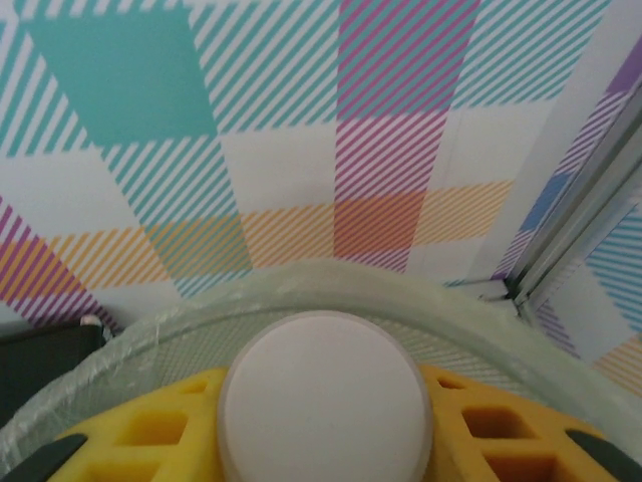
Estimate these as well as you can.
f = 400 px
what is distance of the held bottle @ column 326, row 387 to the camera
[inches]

2.7

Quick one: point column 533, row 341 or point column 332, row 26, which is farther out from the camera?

point column 332, row 26

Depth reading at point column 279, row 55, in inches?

9.7

